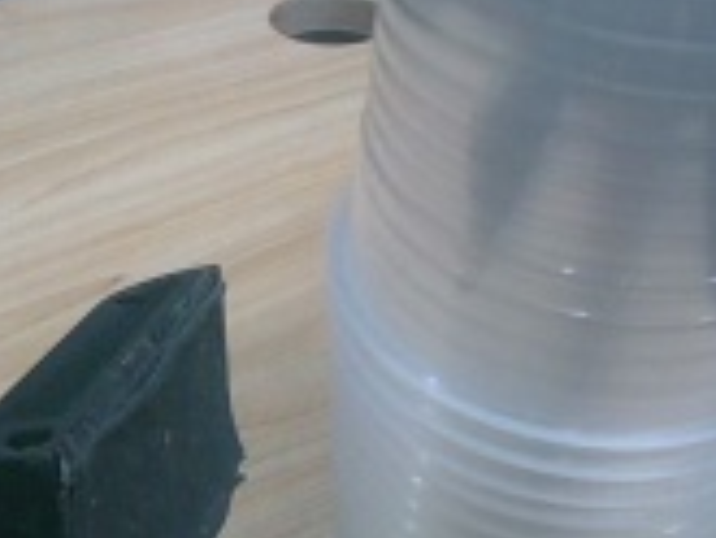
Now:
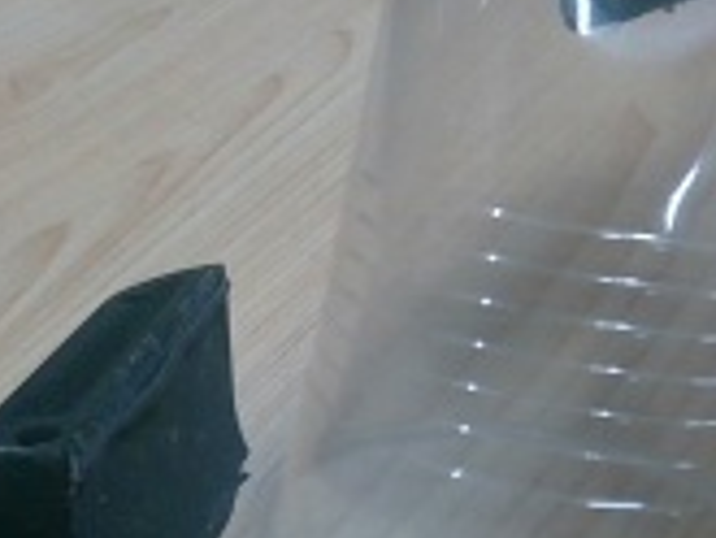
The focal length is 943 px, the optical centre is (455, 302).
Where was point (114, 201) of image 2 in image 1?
hidden
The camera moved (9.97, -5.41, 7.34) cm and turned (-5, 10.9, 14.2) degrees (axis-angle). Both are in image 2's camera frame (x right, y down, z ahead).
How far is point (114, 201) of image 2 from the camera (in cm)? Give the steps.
In image 1: hidden, so can't triangulate
Estimated depth ≈ 24.5 cm
